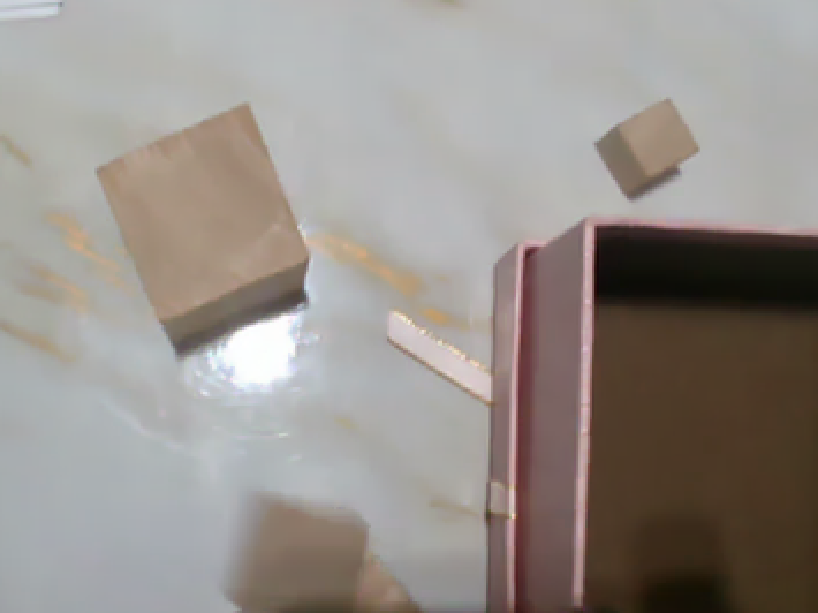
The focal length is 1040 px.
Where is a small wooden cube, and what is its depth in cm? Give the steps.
Pixel: (646, 146)
Endpoints: (629, 120), (665, 173)
Apparent size = sqrt((665 - 629)**2 + (173 - 120)**2) = 64 px
True size ~ 2.0 cm
Depth = focal length * true size / apparent size = 1040 * 2.0 / 64 = 32.5 cm
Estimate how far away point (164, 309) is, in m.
0.30
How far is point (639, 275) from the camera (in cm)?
31.9
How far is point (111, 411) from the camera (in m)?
0.34
